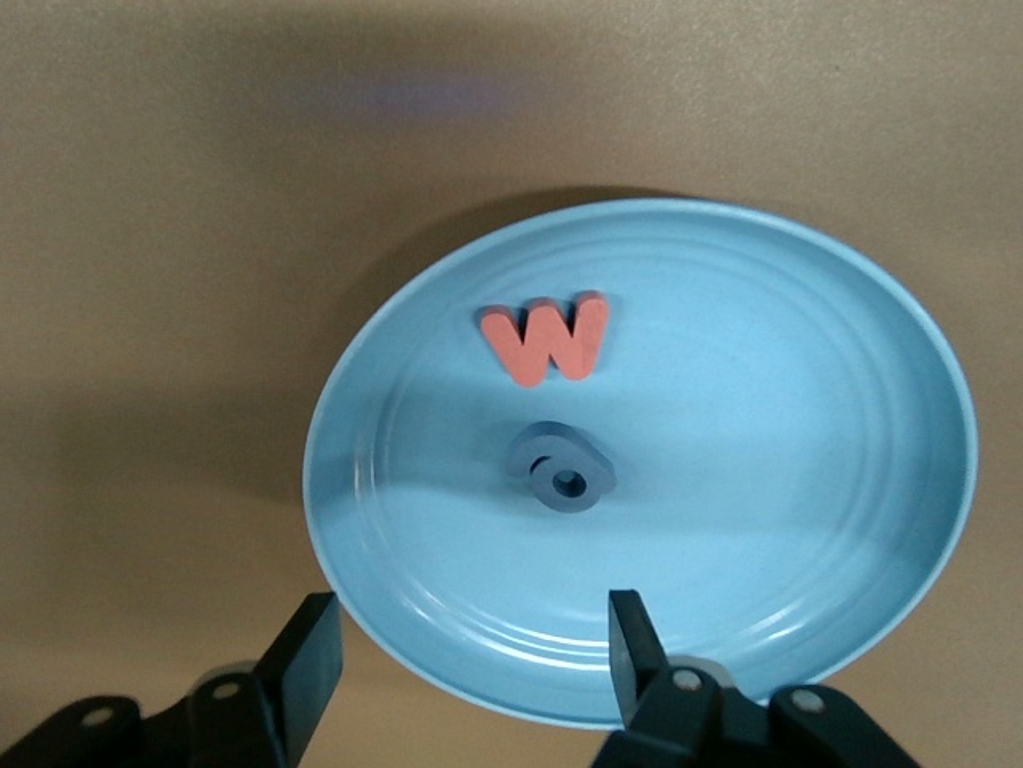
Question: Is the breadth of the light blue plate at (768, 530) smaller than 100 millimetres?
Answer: no

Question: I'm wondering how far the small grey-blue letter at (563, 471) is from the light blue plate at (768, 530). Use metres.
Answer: 0.075 metres

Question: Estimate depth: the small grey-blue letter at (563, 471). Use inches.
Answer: 7.9 inches

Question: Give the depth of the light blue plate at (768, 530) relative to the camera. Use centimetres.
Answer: 21.2 centimetres

